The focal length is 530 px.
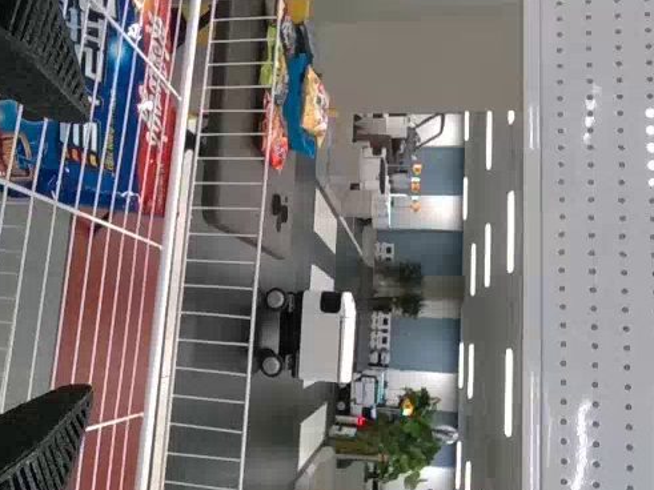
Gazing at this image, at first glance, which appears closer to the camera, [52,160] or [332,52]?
[52,160]

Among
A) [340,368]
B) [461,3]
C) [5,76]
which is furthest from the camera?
[340,368]

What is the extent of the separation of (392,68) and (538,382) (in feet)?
5.692

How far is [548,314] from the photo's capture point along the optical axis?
1.514 feet

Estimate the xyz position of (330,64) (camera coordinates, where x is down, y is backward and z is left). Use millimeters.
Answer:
(-692, -2019, -14)

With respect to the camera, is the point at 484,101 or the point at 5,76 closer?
the point at 5,76

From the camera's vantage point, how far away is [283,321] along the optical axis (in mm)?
4315

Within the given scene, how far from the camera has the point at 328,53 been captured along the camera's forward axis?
1.964 m

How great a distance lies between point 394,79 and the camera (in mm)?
2057

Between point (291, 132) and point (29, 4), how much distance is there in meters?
1.516

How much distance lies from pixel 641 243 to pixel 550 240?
73 millimetres

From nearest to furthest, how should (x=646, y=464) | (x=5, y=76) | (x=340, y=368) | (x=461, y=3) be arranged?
(x=5, y=76)
(x=646, y=464)
(x=461, y=3)
(x=340, y=368)

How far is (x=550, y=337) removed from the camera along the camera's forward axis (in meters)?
0.458

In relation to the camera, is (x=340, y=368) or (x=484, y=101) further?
(x=340, y=368)

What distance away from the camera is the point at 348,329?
4209mm

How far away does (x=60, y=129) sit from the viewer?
1.489ft

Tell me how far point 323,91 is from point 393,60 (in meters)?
0.390

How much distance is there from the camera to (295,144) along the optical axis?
5.465 feet

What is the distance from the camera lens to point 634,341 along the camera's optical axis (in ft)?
1.473

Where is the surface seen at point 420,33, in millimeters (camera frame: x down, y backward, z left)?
(-727, -1823, -318)

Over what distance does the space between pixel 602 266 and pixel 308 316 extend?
3.779 metres

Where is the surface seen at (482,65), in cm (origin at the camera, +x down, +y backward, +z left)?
(-64.7, -192.4, -55.9)

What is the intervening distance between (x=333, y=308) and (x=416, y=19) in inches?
107.04
